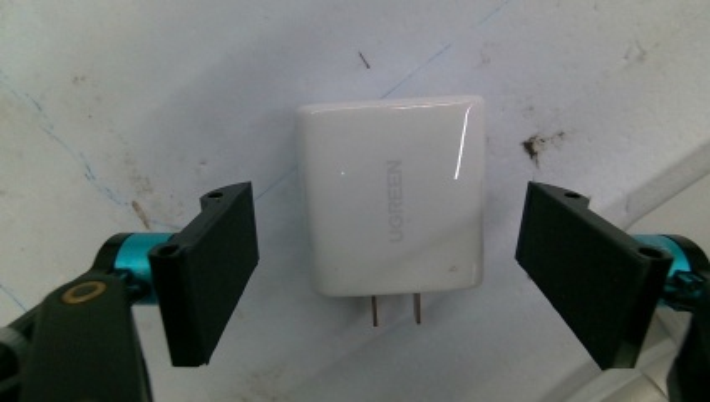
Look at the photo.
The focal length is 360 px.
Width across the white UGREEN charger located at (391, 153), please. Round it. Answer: The true width of the white UGREEN charger located at (391, 153) is 4cm.
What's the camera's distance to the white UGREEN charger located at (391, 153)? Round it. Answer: From the lens, the white UGREEN charger located at (391, 153) is about 9cm away.
